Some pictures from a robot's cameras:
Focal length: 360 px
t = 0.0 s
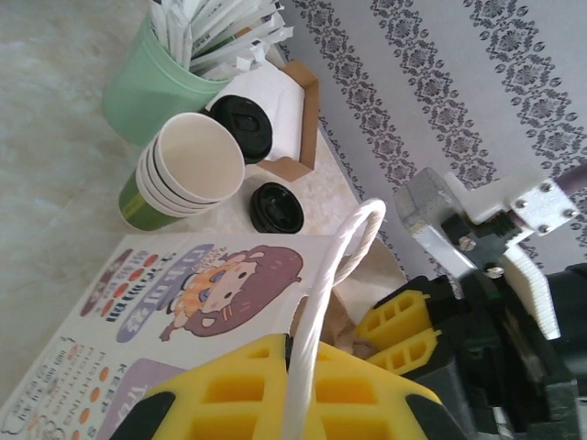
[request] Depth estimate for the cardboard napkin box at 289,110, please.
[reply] around 652mm
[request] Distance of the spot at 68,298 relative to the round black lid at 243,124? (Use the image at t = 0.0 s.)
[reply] around 268mm
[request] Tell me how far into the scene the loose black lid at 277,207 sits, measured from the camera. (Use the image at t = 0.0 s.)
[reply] around 567mm
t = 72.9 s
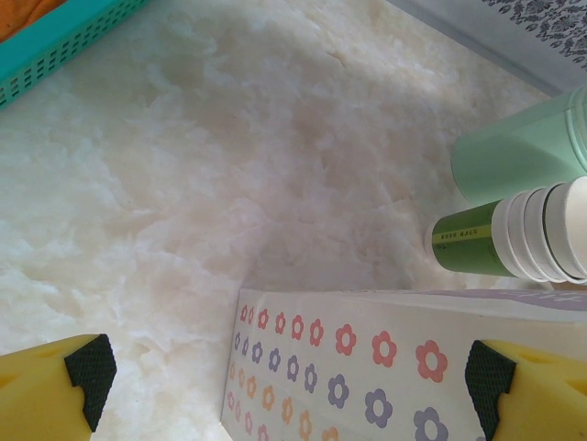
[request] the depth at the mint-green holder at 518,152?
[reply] around 392mm
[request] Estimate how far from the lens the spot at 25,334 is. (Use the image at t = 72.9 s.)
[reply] around 249mm
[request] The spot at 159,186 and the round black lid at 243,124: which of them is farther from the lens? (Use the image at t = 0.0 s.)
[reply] the round black lid at 243,124
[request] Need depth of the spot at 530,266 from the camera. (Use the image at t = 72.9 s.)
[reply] around 311mm
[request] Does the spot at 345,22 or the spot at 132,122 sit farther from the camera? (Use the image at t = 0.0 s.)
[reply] the spot at 345,22
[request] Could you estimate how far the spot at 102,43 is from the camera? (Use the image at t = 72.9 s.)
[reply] around 300mm
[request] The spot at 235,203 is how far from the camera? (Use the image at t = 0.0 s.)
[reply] around 541mm
